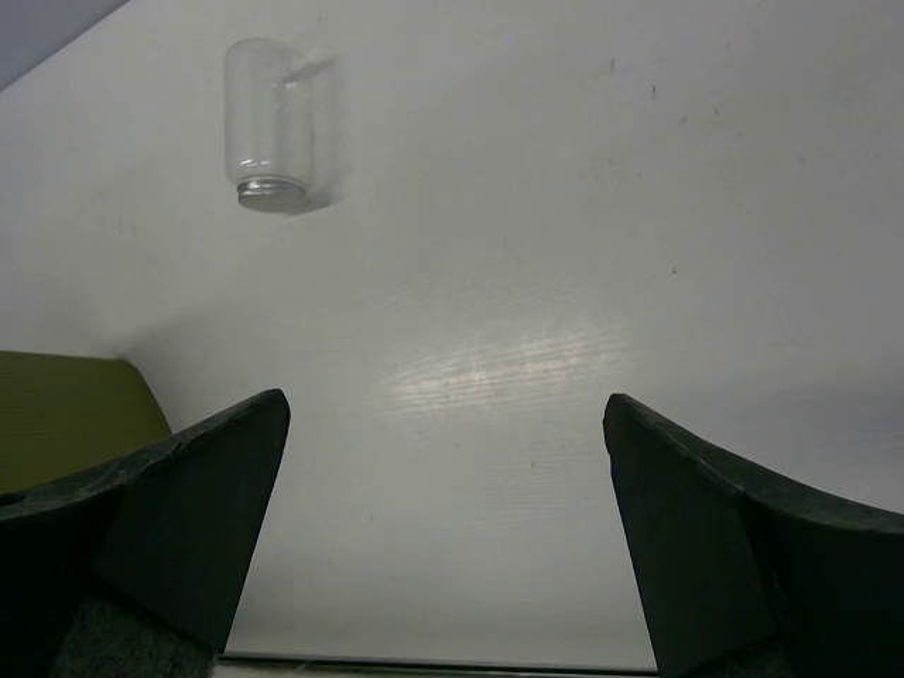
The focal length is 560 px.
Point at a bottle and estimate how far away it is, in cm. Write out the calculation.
Pixel: (269, 88)
Opposite edges: (269, 40), (269, 211)
Size in pixels = 211 - 40 = 171 px
Actual size ≈ 14.8 cm
Depth = focal length × actual size / size in pixels = 560 × 14.8 / 171 = 48.5 cm
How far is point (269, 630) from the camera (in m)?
0.481
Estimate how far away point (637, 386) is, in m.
0.356
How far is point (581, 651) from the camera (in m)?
0.367
